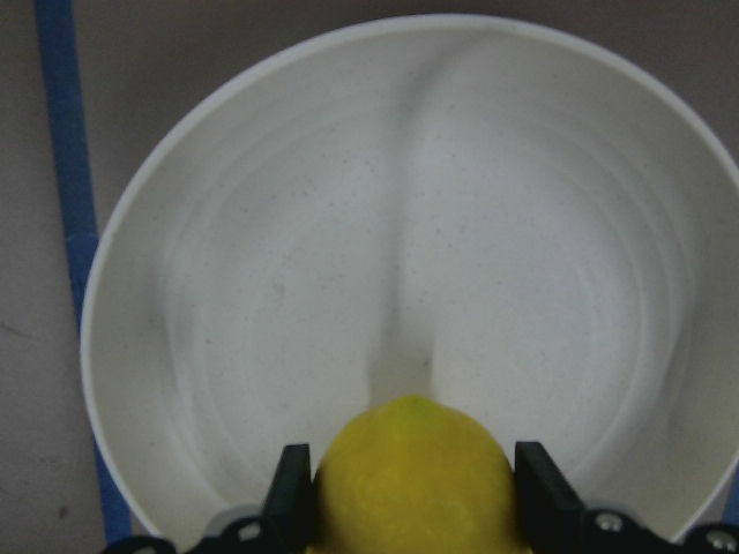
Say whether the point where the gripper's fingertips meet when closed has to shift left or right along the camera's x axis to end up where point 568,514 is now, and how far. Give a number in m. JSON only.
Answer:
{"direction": "right", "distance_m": 0.030}

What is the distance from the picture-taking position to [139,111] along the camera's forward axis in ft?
0.50

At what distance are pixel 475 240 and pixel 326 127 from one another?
56mm

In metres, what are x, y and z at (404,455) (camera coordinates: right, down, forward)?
(0.008, 0.043, 0.129)

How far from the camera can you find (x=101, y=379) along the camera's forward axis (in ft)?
0.49

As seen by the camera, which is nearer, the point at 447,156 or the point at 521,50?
the point at 521,50

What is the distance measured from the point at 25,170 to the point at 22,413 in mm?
84

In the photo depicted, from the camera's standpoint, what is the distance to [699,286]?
0.537 ft

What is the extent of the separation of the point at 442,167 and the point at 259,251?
0.06 m

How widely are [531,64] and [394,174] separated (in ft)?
0.15

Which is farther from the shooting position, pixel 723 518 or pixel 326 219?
pixel 723 518

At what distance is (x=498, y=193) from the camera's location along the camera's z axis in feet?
0.53

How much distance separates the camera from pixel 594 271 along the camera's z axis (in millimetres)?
169

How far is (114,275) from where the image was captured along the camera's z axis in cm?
14.2

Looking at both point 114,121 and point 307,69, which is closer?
point 307,69

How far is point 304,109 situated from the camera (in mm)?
142

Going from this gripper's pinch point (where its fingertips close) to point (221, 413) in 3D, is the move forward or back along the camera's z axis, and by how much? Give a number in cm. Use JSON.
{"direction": "forward", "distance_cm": 1.9}

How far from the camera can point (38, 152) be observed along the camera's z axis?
6.10 inches

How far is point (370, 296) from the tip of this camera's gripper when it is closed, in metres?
0.05

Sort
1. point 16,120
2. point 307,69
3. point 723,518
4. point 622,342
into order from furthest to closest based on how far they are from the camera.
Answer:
point 723,518 → point 622,342 → point 16,120 → point 307,69

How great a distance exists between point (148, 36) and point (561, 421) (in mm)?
177

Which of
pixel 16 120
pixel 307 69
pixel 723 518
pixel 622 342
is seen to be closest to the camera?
pixel 307 69

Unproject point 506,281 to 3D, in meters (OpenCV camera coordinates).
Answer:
(0.042, 0.001, 0.169)

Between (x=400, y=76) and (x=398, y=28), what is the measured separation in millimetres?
16

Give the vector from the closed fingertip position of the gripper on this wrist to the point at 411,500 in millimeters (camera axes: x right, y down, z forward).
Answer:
(-3, -6, -37)

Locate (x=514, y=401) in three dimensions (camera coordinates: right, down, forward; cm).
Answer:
(4.9, 4.2, 18.4)

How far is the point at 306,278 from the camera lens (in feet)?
0.55
